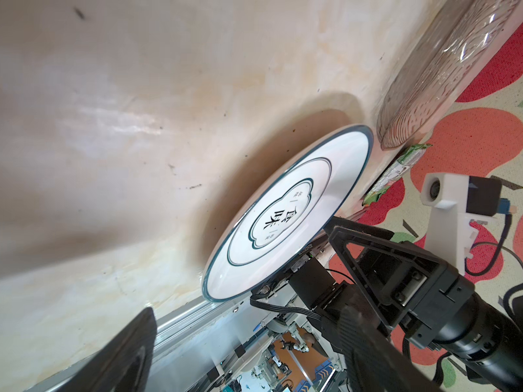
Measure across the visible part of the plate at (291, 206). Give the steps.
Real size ≈ 16.3 cm
Edge pixels: (203, 295), (369, 129)
Size in the image = sqrt((369 - 203)^2 + (295 - 129)^2) = 235 px
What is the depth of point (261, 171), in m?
0.136
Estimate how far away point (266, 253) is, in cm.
22.3
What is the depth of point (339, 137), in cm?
13.7
